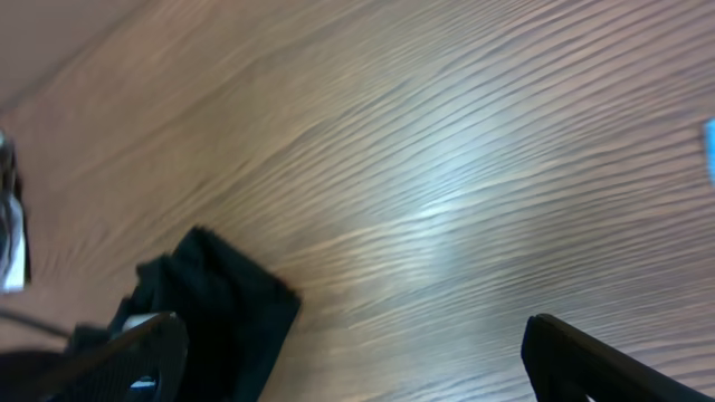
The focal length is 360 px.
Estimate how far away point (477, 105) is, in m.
0.327
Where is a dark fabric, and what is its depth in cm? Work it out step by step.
Position in the image: (235, 305)
Endpoints: (138, 276), (271, 370)
Span in the image = √((271 − 138)² + (370 − 276)²) = 163 px
Real span ≈ 19.3 cm
Distance from the camera = focal length × real span / span in the image = 360 × 19.3 / 163 = 42.6 cm
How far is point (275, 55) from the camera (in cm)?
40.0
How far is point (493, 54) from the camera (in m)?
0.321
